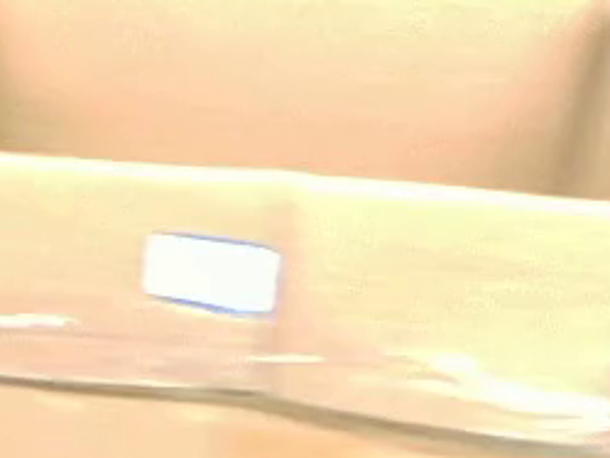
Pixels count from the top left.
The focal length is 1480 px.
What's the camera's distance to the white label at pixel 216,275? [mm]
The depth is 474mm.

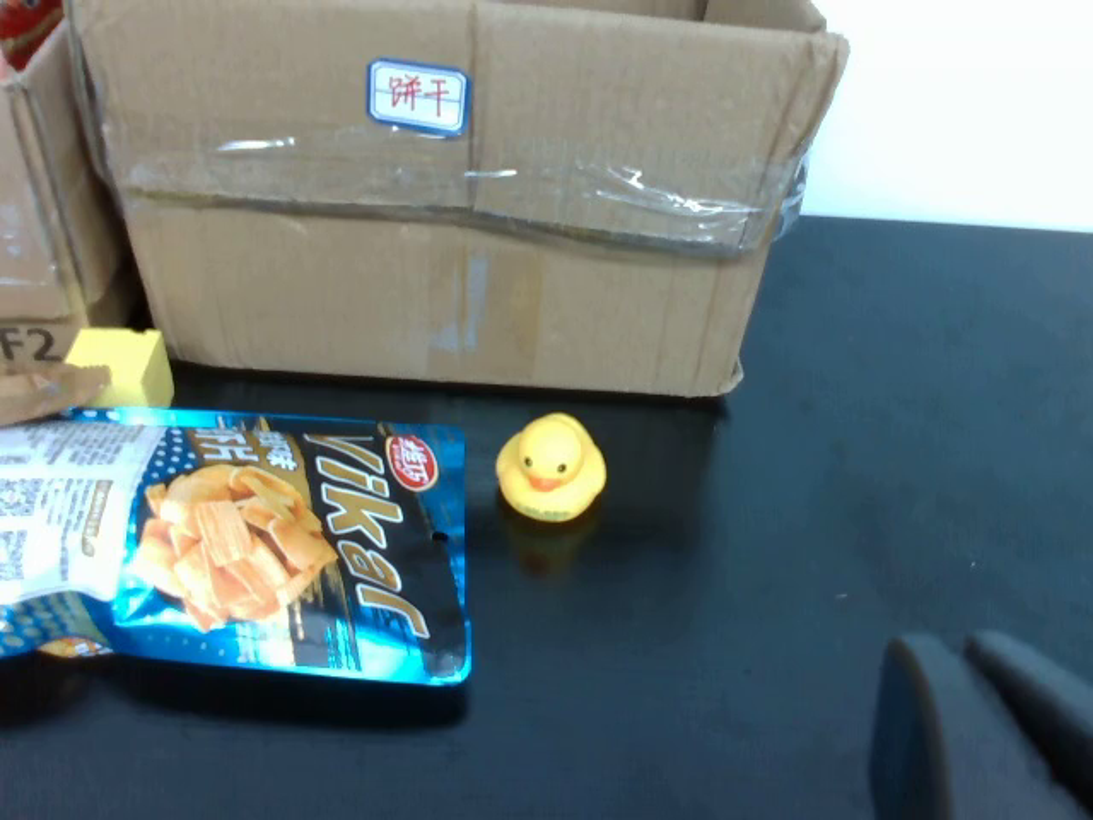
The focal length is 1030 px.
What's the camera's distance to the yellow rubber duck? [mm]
The depth is 425mm.

